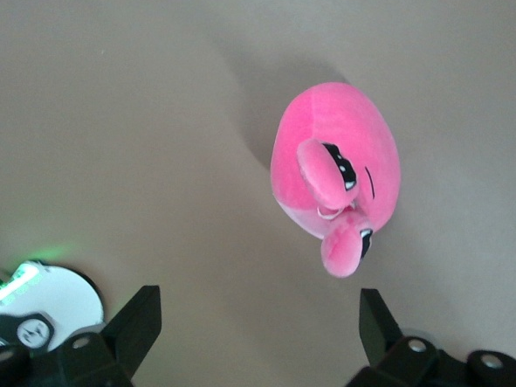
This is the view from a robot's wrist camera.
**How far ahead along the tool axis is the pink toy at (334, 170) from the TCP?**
107 millimeters

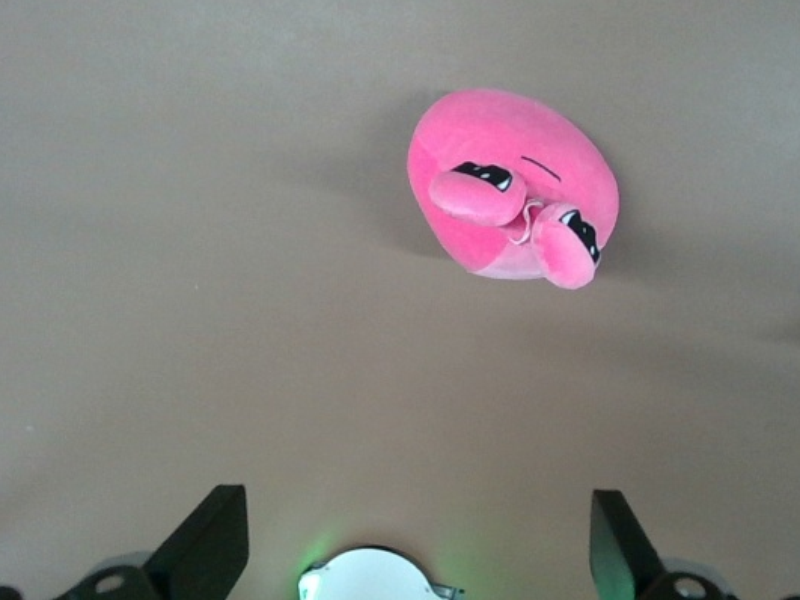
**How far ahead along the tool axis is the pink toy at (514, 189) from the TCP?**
224 millimeters

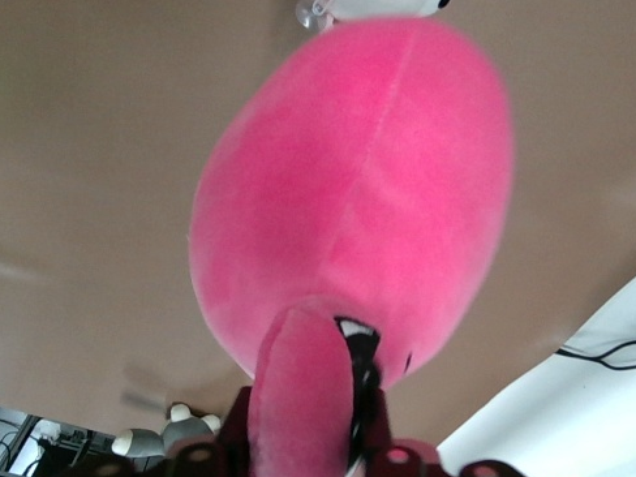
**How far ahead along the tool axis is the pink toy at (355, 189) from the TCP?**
17 millimeters

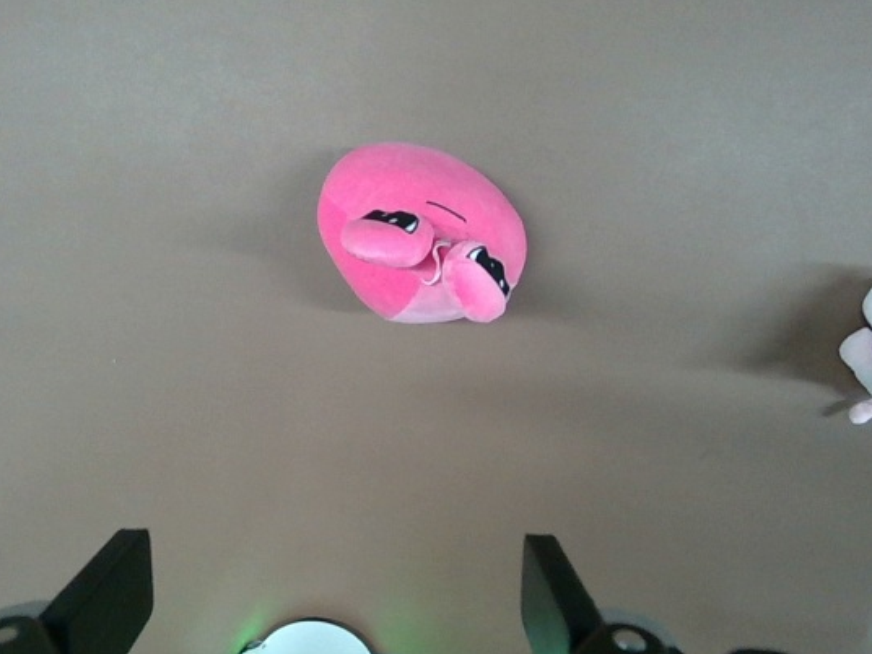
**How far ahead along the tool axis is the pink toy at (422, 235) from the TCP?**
273 millimeters

